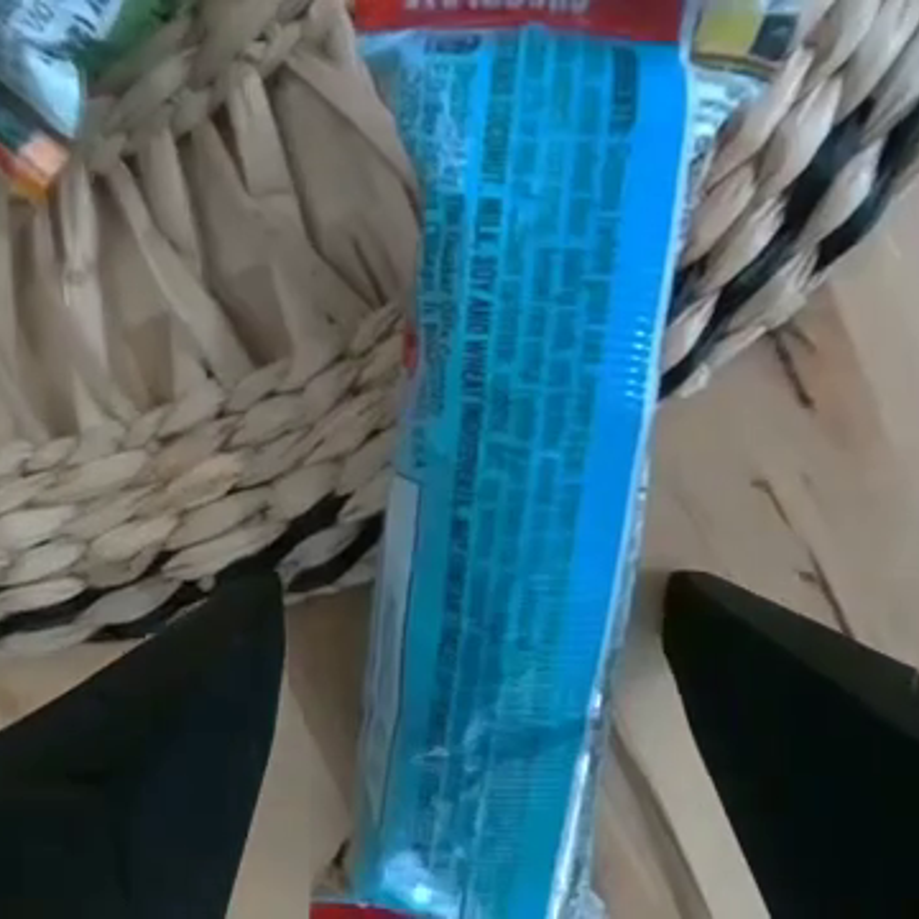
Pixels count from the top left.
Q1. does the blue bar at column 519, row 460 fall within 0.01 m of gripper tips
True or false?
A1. false

